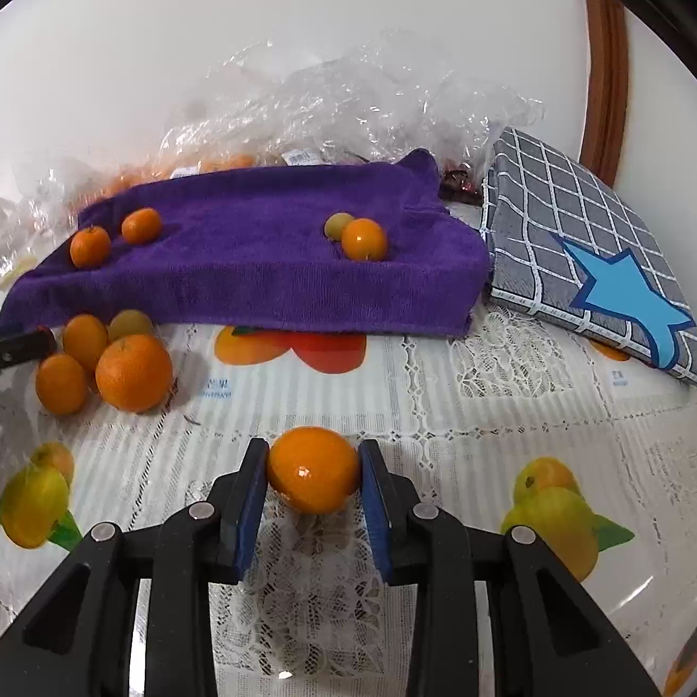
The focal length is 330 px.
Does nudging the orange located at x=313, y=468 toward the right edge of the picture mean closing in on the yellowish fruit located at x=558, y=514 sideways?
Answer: yes
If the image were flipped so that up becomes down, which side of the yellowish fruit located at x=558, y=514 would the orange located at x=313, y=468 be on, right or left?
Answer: left
